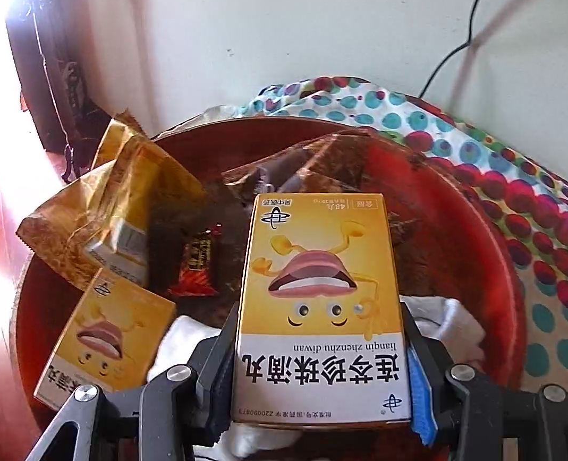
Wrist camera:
Please verify whether the lens is less than 10 centimetres from point (476, 296).
no

Say whether point (471, 43) is located less than 18 centimetres from the camera that shot this.
no

For this image, determine the depth of point (159, 287). [cm]
20 centimetres

For this image, determine the depth of point (333, 184). [cm]
19 centimetres

Figure out whether point (98, 410) or point (476, 93) is nearer the camera.
point (98, 410)

